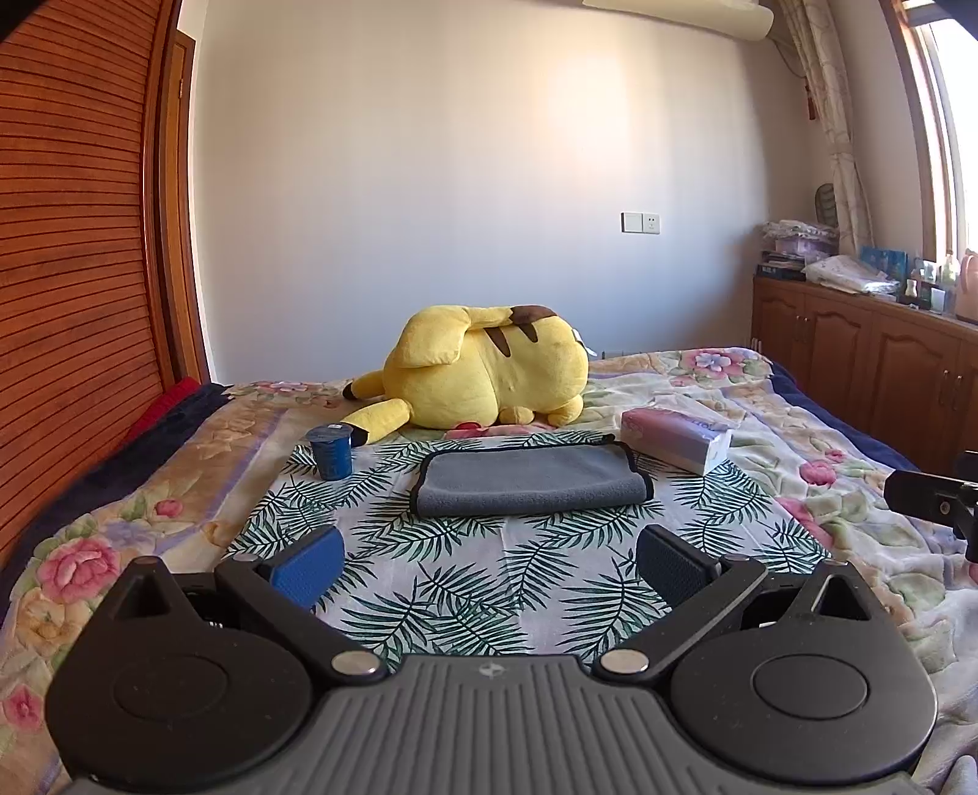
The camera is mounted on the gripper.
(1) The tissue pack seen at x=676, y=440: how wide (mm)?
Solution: 75 mm
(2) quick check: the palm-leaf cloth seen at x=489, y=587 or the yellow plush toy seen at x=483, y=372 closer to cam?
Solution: The palm-leaf cloth
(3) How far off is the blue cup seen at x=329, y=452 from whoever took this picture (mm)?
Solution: 584 mm
